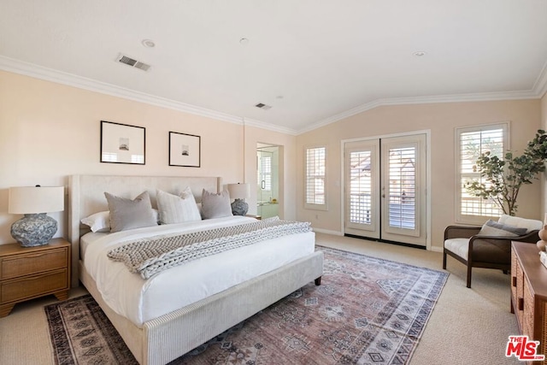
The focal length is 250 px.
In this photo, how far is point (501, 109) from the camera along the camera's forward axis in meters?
3.91

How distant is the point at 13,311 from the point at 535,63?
625 cm

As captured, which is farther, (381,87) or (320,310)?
(381,87)

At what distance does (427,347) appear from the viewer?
6.25 ft

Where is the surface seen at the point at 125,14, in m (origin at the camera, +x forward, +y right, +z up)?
(2.25, -1.34, 1.52)

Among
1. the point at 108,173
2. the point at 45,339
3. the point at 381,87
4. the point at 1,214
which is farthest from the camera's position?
the point at 381,87

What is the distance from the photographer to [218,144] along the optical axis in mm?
4789

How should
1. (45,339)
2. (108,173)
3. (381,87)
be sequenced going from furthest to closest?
1. (381,87)
2. (108,173)
3. (45,339)

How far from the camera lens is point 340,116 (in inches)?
220

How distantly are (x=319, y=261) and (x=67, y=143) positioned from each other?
11.1 ft

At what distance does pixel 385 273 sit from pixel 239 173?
318 cm

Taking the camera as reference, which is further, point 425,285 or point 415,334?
point 425,285

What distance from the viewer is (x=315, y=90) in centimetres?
421

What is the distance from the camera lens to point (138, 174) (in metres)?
3.70

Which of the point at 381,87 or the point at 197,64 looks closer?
the point at 197,64

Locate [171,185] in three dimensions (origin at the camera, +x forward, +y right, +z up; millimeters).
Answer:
(3893, -1598, -53)

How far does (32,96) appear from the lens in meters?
2.83

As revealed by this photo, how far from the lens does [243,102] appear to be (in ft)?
14.5

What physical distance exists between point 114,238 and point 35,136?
1.64 meters

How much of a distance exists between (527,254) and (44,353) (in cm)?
383

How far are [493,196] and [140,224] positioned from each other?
5.02 m

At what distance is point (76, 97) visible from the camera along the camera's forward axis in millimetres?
3127

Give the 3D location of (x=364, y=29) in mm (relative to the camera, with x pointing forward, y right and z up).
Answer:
(2604, 953, 1601)
